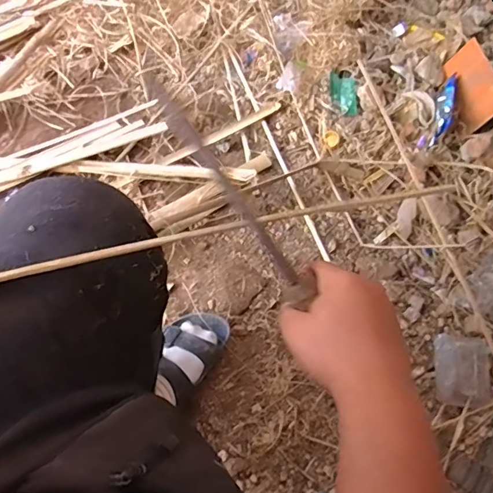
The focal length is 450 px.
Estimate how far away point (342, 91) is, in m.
1.02
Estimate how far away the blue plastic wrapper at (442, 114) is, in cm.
97.4
